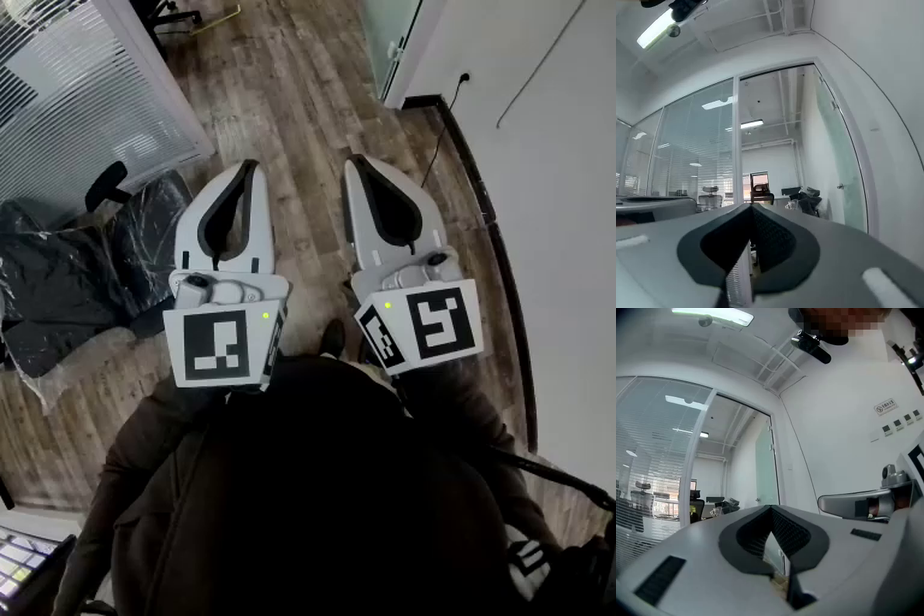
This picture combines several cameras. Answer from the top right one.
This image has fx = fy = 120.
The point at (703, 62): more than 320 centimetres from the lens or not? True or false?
False.
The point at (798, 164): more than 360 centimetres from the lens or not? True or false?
True.
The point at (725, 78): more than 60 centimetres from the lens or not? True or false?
True.
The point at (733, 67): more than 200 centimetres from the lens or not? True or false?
False.
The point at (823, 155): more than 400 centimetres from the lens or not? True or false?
False.
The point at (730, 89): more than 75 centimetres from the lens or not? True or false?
True.
